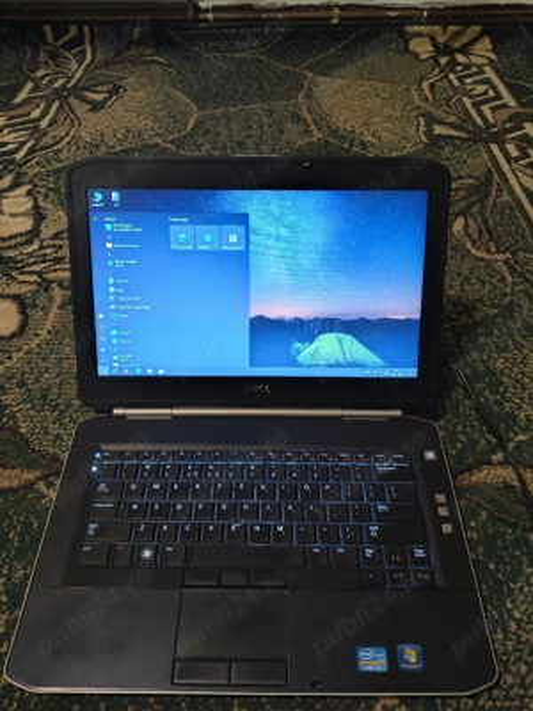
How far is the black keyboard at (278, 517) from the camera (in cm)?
45.3
